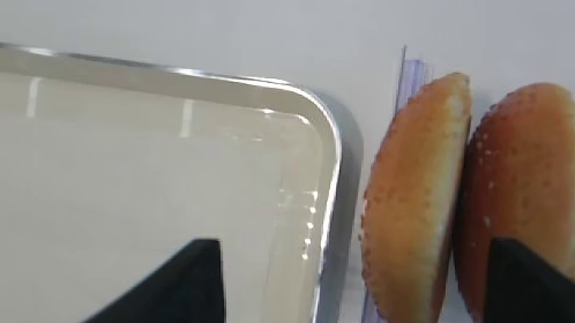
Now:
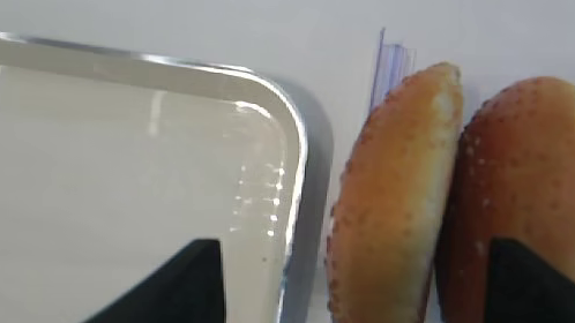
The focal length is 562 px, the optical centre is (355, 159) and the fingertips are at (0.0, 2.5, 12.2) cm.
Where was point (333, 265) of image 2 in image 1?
[366, 236]
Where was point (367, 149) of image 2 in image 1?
[393, 141]
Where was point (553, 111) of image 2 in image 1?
[546, 109]
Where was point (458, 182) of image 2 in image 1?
[470, 170]
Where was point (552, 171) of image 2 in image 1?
[544, 156]
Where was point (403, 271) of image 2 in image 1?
[424, 235]
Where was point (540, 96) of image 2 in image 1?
[536, 97]
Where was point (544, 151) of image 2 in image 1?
[538, 141]
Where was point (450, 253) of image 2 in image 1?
[463, 228]
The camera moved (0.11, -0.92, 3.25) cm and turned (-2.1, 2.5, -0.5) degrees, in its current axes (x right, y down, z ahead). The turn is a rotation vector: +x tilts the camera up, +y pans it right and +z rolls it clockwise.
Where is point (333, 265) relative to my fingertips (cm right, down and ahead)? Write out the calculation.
Same point in image 1: (366, 236)
Lens distortion: small
Without the rotation = (366, 236) rotated by (2.1, -2.5, 0.5) degrees = (341, 215)
Disparity in y = 215 - 265 = -50 px
Pixels from centre = 215 - 159 = 56 px
Depth = (focal length * move down - pixels from centre * move ahead) / disparity = (562 * (-0.92) - 56 * 3.25) / (-50) = (-517.04 - 182) / (-50) = -699.04 / (-50) = 14.0 cm
Right of the camera = (x - centre x) * depth / focal length = (333 - 355) * 14.0 / 562 = -0.5 cm
Down from the camera = (y - centre y) * depth / focal length = (265 - 159) * 14.0 / 562 = 2.6 cm
From the fingertips = (right, down, depth) - fingertips = (-0.5, 2.6, 14.0) - (0.0, 2.5, 12.2) = (-0.5, 0.1, 1.8) cm
Between the fingers? no
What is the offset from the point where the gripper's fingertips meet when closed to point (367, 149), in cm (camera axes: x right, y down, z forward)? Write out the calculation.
Same point in image 1: (393, 141)
Lens distortion: small
Without the rotation = (393, 141) rotated by (2.1, -2.5, 0.5) degrees = (369, 121)
Disparity in y = 121 - 149 = -28 px
Pixels from centre = 121 - 159 = -38 px
Depth = (focal length * move down - pixels from centre * move ahead) / disparity = (562 * (-0.92) - (-38) * 3.25) / (-28) = (-517.04 - (-123.5)) / (-28) = -393.54 / (-28) = 14.1 cm
Right of the camera = (x - centre x) * depth / focal length = (367 - 355) * 14.1 / 562 = 0.3 cm
Down from the camera = (y - centre y) * depth / focal length = (149 - 159) * 14.1 / 562 = -0.3 cm
From the fingertips = (right, down, depth) - fingertips = (0.3, -0.3, 14.1) - (0.0, 2.5, 12.2) = (0.3, -2.8, 1.9) cm
Between the fingers? no
